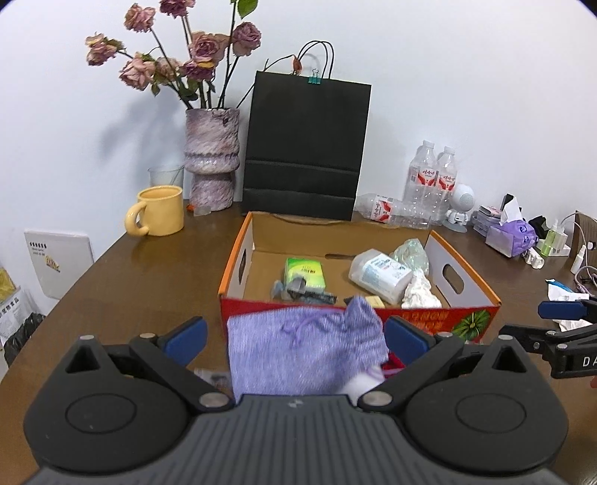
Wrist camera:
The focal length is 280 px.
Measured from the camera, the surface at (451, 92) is sixty centimetres away.
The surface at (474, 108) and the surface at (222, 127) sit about seventy centimetres from each other.
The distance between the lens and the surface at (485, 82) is fifty-seven centimetres.
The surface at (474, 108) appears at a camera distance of sixty-one centimetres.
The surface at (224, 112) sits fifty-three centimetres from the camera.
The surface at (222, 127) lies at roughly fifty-five centimetres from the camera.
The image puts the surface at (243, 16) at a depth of thirty-three centimetres.
